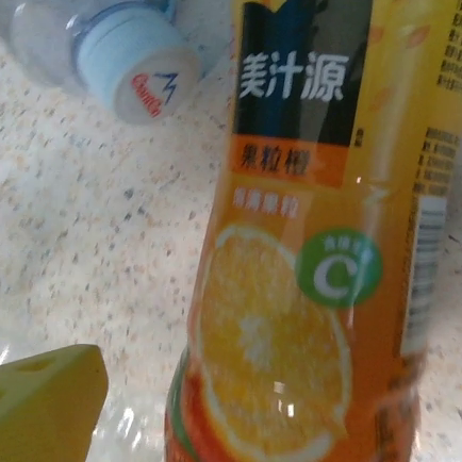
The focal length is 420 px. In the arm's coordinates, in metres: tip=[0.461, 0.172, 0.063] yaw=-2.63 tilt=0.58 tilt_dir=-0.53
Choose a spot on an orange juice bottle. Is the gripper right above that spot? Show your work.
Orange juice bottle: at (322, 218)
Going straight down, the gripper lands at: (297, 365)
Error right in the picture ≈ 0.009 m
Error up in the picture ≈ 0.033 m
Picture right, in the arm's axes = (cos(yaw), sin(yaw)) = (cos(-2.63), sin(-2.63)) = (-0.872, -0.490)
Picture up, in the arm's axes = (-sin(yaw), cos(yaw)) = (0.490, -0.872)
Move = error right * picture right + error up * picture up = 0.009 * (-0.872, -0.490) + 0.033 * (0.490, -0.872) = (0.008, -0.033) m
New position = tip + move = (0.461, 0.172) + (0.008, -0.033) = (0.469, 0.139) m
Distance to move = sqrt(0.008^2 + (-0.033)^2) = 0.034 m
Lined up (within 0.02 m)? 0.034 >= 0.02, so no
